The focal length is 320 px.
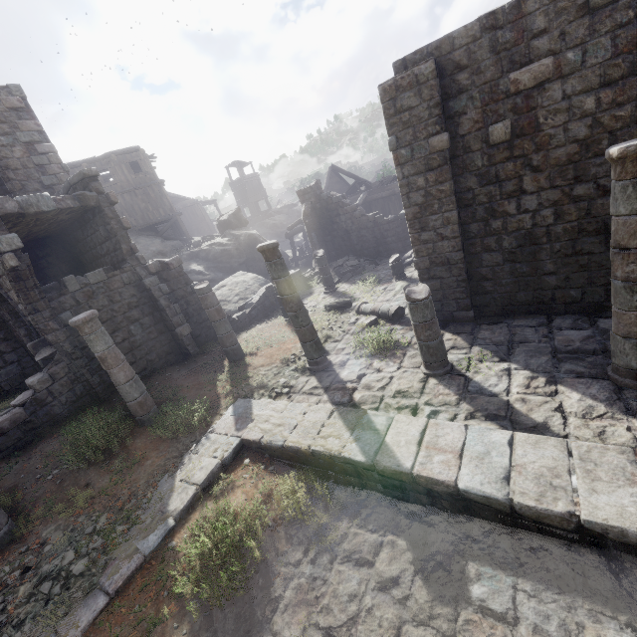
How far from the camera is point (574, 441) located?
4625 millimetres

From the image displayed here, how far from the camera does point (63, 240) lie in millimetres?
13414

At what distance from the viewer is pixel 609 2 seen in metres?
5.65

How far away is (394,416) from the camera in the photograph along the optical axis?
6309mm

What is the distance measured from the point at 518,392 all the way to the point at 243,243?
21837 millimetres

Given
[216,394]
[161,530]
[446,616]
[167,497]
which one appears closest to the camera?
[446,616]

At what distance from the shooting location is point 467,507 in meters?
4.77

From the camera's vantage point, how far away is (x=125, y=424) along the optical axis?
859 centimetres

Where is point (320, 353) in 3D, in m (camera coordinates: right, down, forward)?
(0.07, 1.04, 9.40)

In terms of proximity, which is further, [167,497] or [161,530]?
[167,497]

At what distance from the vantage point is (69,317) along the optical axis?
9.62 m

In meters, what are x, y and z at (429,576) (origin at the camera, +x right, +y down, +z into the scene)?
(1.47, 3.42, 4.22)

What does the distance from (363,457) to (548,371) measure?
4.27 metres

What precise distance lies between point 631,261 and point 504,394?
3012 mm

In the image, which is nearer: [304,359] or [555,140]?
[555,140]

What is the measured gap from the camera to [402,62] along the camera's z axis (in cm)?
736

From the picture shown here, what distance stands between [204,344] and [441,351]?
955 cm

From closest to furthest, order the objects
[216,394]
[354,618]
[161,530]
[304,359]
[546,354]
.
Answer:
1. [354,618]
2. [161,530]
3. [546,354]
4. [216,394]
5. [304,359]

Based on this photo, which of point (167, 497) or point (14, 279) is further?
point (14, 279)

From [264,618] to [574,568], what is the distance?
406cm

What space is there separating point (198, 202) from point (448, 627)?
4755 centimetres

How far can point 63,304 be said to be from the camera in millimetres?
9586

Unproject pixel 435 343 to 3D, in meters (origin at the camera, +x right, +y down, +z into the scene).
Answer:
(2.65, 0.58, 7.23)
